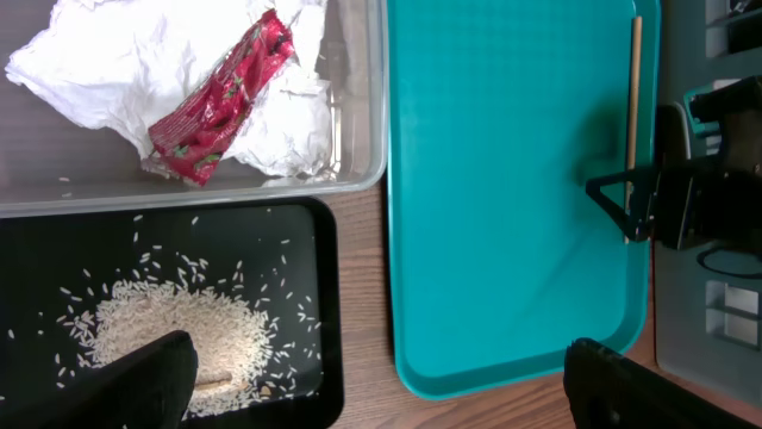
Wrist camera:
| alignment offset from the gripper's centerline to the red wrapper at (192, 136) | 0.117 metres left; 0.012 metres up |
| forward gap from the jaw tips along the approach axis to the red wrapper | 0.164 metres |
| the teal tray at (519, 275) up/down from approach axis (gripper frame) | 0.156 metres down |
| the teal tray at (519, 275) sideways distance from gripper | 0.140 metres right |
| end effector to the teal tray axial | 0.257 metres |
